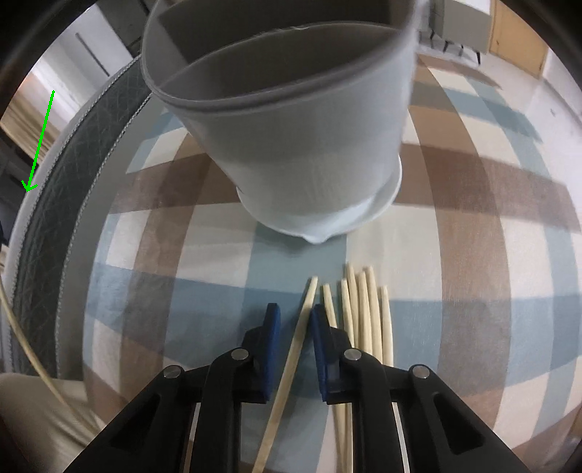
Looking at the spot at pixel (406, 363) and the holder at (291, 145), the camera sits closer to the holder at (291, 145).
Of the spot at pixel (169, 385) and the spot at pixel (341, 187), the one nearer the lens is the spot at pixel (169, 385).
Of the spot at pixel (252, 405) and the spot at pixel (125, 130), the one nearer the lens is the spot at pixel (252, 405).
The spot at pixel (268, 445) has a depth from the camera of 10 centimetres.
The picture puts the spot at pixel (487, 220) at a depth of 12 centimetres.
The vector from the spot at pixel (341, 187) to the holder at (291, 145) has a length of 3 centimetres.
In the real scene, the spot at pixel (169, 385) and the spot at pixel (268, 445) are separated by 9 centimetres, point to point.
